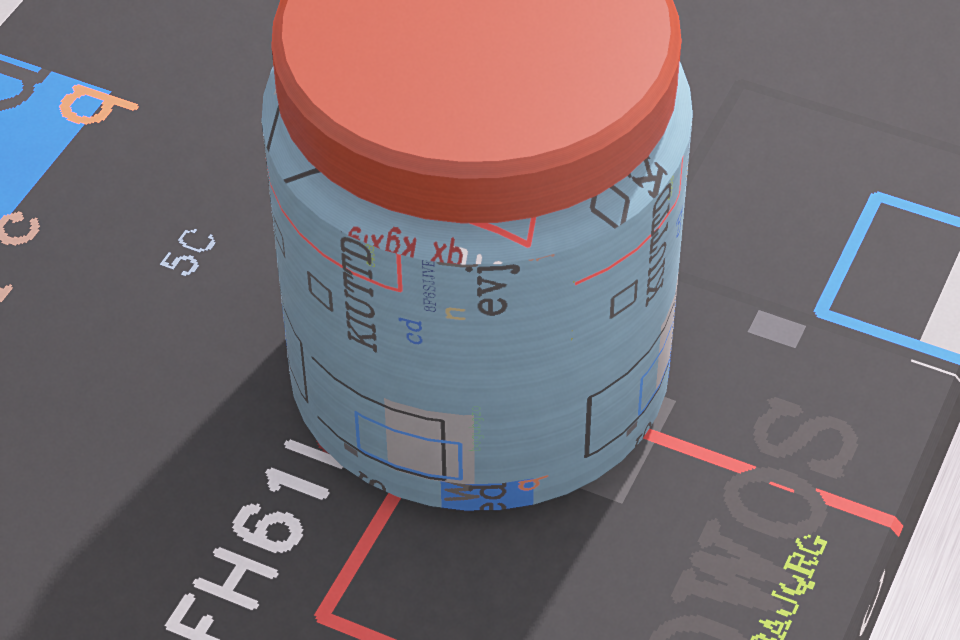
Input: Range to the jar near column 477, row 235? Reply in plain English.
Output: It's 15.4 inches away.
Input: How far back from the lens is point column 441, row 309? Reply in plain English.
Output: The camera is 15.8 inches from point column 441, row 309.
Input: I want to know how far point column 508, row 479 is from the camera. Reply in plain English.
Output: I'd estimate 17.3 inches.
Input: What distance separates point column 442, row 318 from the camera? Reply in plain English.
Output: That's 15.8 inches.
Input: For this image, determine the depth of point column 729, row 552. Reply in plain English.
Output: Maybe 17.6 inches.
